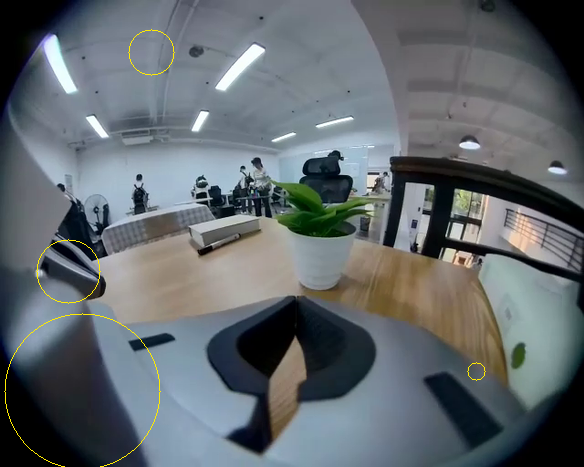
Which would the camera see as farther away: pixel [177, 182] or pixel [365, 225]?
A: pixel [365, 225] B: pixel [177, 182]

B: pixel [177, 182]

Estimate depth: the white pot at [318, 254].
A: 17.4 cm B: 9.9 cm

A: 17.4 cm

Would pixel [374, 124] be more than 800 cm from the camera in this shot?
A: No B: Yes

A: No

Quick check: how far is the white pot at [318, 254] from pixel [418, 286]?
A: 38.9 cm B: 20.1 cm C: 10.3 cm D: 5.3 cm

B: 20.1 cm

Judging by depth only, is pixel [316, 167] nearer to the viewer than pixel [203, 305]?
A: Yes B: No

B: No

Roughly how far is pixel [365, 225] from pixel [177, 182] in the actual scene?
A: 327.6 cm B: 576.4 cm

B: 576.4 cm

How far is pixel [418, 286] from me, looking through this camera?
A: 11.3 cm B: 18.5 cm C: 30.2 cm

B: 18.5 cm

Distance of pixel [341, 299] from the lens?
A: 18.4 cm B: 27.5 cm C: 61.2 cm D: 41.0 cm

A: 18.4 cm

